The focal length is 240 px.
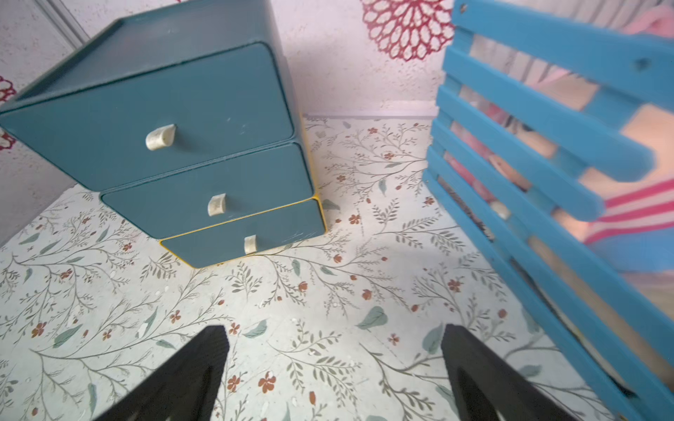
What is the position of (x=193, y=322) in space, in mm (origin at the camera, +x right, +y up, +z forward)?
(-170, -131, 285)

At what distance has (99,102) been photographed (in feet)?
0.53

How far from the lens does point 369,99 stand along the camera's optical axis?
0.50m

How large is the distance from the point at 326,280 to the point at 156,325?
217 millimetres

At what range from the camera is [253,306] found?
28.5 cm

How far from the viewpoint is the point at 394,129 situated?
17.41 inches

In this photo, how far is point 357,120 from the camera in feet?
1.57

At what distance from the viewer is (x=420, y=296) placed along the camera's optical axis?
0.26 meters

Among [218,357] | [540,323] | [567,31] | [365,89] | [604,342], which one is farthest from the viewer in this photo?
[365,89]

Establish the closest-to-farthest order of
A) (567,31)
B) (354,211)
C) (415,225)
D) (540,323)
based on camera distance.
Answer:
1. (567,31)
2. (540,323)
3. (415,225)
4. (354,211)

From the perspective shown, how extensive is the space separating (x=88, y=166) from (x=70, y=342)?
254mm

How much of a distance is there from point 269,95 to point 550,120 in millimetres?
198

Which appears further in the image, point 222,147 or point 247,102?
point 222,147

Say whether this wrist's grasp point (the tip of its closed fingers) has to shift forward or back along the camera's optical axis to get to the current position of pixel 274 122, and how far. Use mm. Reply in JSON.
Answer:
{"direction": "forward", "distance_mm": 98}

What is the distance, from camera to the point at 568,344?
0.20 metres

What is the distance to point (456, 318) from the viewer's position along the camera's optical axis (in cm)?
24.3

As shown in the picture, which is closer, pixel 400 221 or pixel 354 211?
pixel 400 221

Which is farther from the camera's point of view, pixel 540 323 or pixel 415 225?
pixel 415 225

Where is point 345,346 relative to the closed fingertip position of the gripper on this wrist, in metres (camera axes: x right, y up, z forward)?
(0.011, -0.085, 0.149)

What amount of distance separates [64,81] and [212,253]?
199 mm

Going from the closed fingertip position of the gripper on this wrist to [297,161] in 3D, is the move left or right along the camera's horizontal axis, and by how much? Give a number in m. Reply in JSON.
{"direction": "left", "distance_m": 0.036}

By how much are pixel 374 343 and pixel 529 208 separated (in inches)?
7.27

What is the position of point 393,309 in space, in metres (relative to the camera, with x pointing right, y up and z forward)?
(0.065, -0.105, 0.258)

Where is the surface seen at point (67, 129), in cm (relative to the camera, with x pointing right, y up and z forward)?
(-19.1, 5.1, 16.8)

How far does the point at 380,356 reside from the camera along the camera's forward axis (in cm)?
23.4

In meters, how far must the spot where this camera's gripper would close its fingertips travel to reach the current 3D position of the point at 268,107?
0.16

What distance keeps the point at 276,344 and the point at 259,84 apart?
23.9cm
